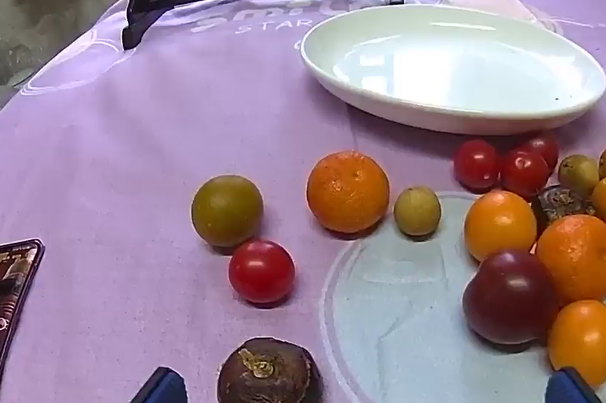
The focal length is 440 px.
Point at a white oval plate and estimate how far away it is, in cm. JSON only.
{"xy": [441, 68], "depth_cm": 36.1}
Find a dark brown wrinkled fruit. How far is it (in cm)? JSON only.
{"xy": [270, 394], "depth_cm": 15.3}
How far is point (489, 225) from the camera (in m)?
0.202
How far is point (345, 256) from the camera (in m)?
0.226
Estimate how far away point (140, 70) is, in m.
0.386
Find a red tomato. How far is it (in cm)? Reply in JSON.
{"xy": [262, 271], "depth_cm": 19.3}
